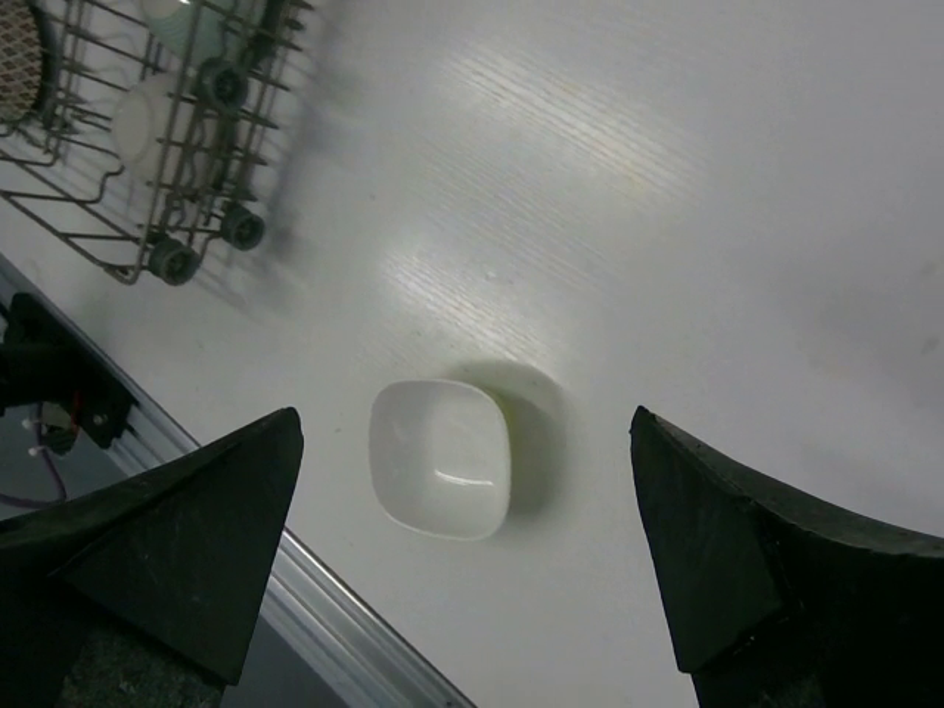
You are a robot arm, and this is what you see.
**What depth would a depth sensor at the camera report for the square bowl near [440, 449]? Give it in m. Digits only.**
0.411

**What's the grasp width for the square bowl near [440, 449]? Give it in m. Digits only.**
0.094

